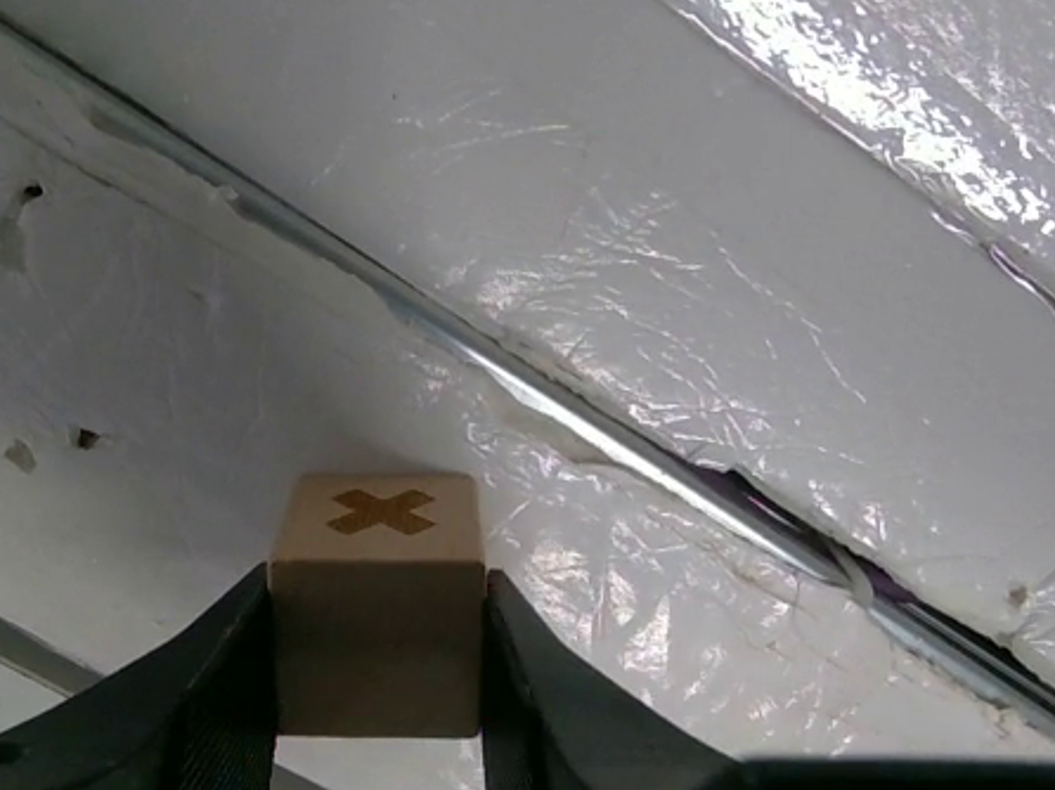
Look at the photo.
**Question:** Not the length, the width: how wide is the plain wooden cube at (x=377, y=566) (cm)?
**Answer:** About 2.9 cm

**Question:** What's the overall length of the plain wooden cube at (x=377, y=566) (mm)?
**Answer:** About 42 mm

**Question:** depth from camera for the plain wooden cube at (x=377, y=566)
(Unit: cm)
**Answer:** About 12.5 cm

